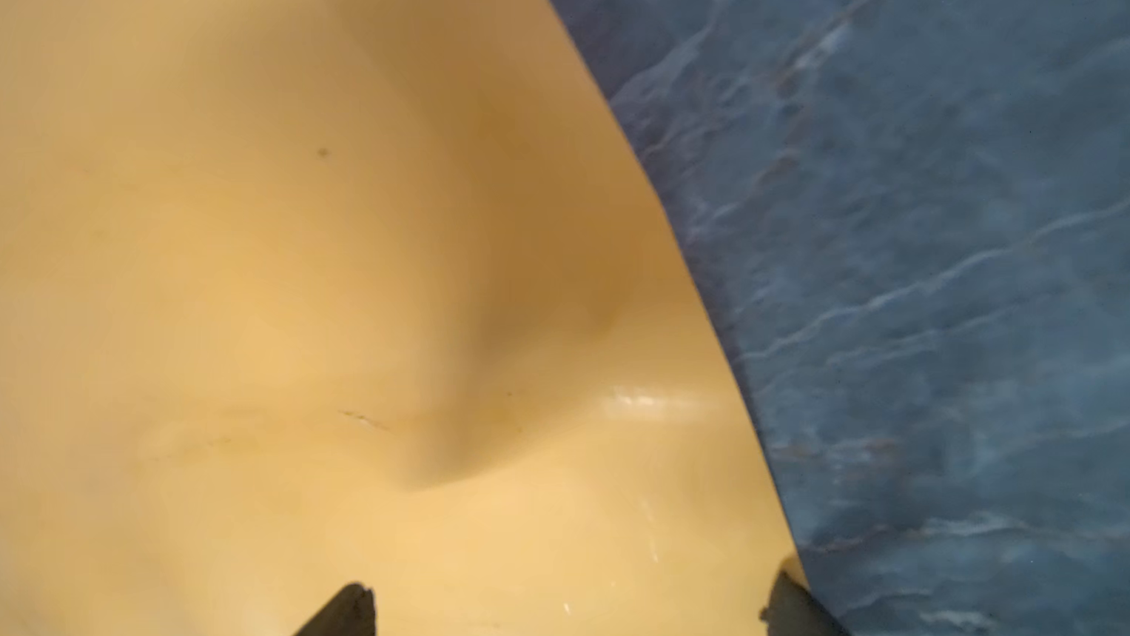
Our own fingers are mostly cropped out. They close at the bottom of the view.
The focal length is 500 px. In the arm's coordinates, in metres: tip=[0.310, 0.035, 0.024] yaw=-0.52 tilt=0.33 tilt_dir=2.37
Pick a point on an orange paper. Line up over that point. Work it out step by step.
Orange paper: pixel (197, 245)
Going straight down, the gripper lands at: (584, 558)
Gap right in the picture ≈ -0.079 m
Gap up in the picture ≈ 0.058 m
Picture right, in the arm's axes = (cos(yaw), sin(yaw)) = (cos(-0.52), sin(-0.52)) = (0.868, -0.497)
Picture up, in the arm's axes = (-sin(yaw), cos(yaw)) = (0.497, 0.868)
Move = gap right × picture right + gap up × picture up = -0.079 × (0.868, -0.497) + 0.058 × (0.497, 0.868) = (-0.040, 0.090) m
Goal = tip + move = (0.310, 0.035) + (-0.040, 0.090) = (0.270, 0.125) m
Distance to move = √((-0.040)² + 0.090²) = 0.098 m
Lined up before moving (within 0.02 m)? 0.098 ≥ 0.02, so no
